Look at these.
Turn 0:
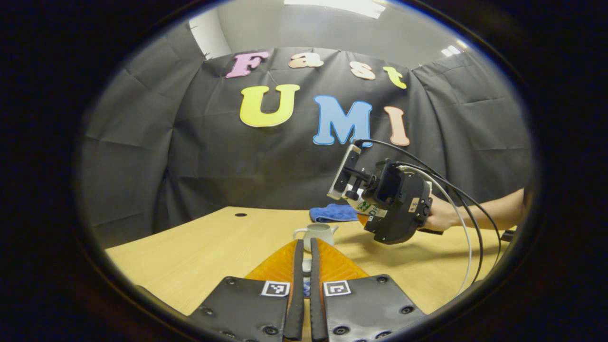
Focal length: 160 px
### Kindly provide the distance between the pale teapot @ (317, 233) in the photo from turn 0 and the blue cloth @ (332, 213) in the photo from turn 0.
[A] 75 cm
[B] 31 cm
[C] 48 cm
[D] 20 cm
[B]

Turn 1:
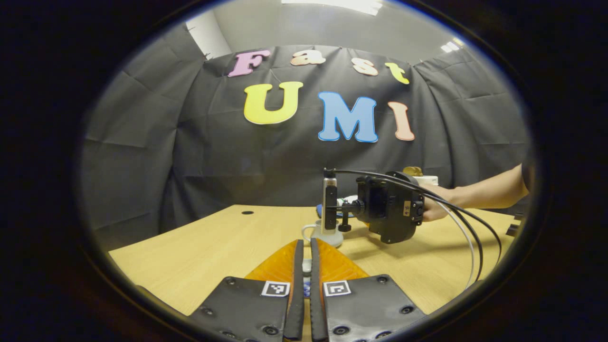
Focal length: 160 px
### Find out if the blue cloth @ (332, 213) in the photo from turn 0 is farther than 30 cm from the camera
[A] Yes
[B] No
[A]

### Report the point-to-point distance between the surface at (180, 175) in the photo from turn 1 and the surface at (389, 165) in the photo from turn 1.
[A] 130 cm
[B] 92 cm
[A]

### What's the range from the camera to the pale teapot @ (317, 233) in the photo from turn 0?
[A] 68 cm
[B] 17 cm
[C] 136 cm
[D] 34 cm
[D]

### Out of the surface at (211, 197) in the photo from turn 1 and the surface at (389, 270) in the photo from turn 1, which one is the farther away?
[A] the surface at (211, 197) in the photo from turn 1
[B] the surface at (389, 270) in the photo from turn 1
[A]

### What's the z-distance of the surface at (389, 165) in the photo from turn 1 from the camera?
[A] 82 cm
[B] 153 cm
[A]

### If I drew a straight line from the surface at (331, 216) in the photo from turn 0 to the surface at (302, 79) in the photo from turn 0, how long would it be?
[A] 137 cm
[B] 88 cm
[B]

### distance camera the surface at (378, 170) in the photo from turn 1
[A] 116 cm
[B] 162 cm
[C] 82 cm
[C]

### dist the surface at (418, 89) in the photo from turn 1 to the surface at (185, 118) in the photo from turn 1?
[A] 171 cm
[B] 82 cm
[A]

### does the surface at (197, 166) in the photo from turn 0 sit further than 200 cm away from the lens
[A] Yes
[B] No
[B]

